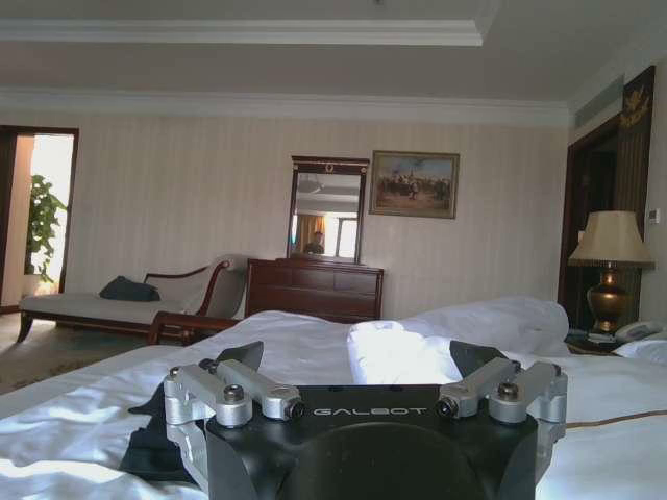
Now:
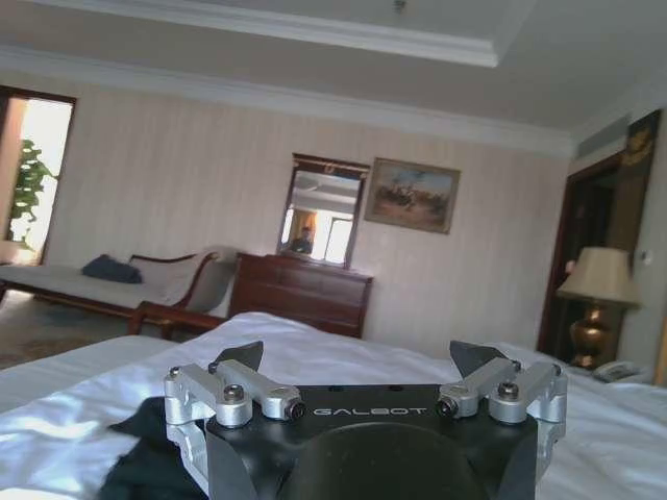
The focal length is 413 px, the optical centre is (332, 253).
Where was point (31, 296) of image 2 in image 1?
[54, 323]
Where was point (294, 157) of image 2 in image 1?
[293, 160]
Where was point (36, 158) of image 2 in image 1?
[48, 192]
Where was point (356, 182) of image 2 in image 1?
[358, 178]
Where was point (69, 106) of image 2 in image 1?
[71, 137]
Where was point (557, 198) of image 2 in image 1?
[560, 169]
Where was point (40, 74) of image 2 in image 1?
[41, 110]
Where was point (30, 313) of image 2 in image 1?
[55, 340]
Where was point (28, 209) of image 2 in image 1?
[44, 242]
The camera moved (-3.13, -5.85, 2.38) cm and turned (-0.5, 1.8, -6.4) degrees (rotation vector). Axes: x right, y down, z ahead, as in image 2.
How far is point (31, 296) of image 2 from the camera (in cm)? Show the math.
Match in image 1: (54, 323)
Lens distortion: small
With the camera's turn undone = (54, 323) rotated by (0.5, -1.8, 6.4) degrees = (29, 288)
Shift in y = 288 - 296 = -8 px, too small to triangulate
Estimated depth: about 389.2 cm
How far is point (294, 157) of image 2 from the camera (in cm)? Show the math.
Match in image 1: (293, 160)
Lens distortion: small
With the camera's turn undone = (293, 160) rotated by (0.5, -1.8, 6.4) degrees = (291, 151)
Shift in y = 151 - 157 = -6 px, too small to triangulate
Estimated depth: about 367.6 cm
